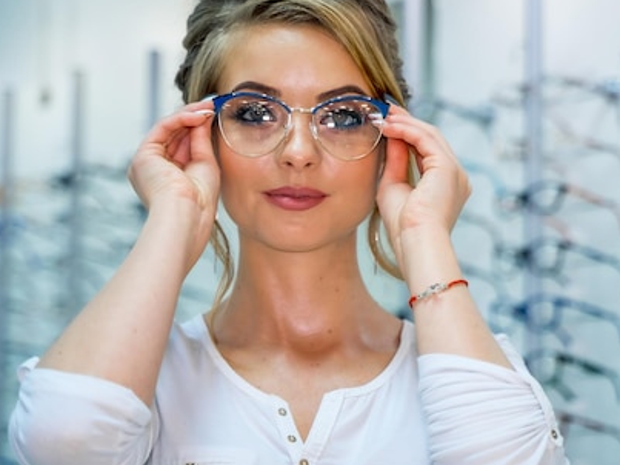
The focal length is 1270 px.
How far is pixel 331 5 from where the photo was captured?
196 centimetres

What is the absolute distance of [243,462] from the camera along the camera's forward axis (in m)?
1.78

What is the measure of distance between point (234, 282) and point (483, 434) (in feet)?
2.02

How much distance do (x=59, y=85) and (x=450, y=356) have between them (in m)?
5.29

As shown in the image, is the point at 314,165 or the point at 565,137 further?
the point at 565,137

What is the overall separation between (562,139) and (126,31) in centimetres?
275

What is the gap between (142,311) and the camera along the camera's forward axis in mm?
1704

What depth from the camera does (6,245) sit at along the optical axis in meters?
6.61

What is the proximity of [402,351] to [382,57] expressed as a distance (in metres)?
0.46

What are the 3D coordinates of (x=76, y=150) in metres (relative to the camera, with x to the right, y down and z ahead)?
(-1.16, -0.41, 6.38)

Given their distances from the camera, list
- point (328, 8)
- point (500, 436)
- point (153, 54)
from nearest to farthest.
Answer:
point (500, 436) < point (328, 8) < point (153, 54)

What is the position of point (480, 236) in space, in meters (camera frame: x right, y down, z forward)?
(0.68, 0.02, 5.00)

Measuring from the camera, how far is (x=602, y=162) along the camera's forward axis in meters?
4.55

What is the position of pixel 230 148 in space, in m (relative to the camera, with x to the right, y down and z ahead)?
(-0.12, -0.13, 1.93)

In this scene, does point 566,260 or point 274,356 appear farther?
point 566,260

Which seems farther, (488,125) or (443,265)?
(488,125)

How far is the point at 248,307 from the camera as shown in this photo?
2.03 m

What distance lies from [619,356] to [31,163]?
3.49 metres

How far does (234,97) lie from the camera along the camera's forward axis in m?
1.91

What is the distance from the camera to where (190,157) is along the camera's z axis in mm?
2015

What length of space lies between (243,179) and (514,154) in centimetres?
303

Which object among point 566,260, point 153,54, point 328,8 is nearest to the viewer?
point 328,8

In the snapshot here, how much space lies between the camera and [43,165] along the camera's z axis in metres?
6.66
